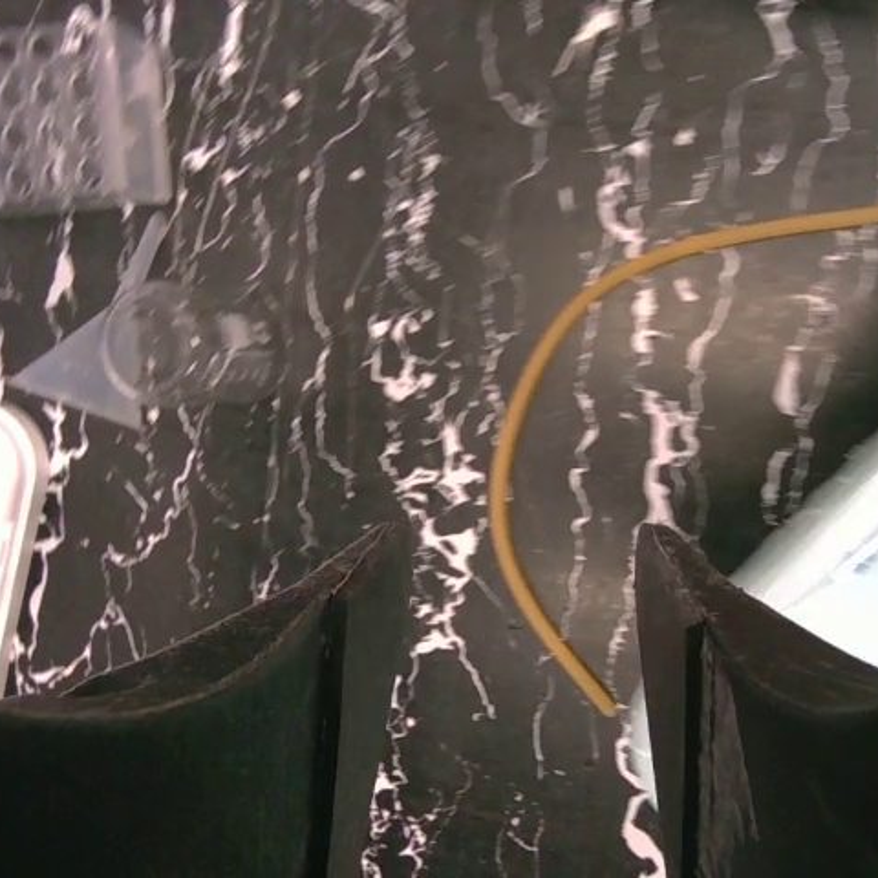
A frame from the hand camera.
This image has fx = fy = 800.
distance from fingertips to the tube rack at pixel column 2, row 114, in cm? Reply in plain English.
I estimate 37.7cm.
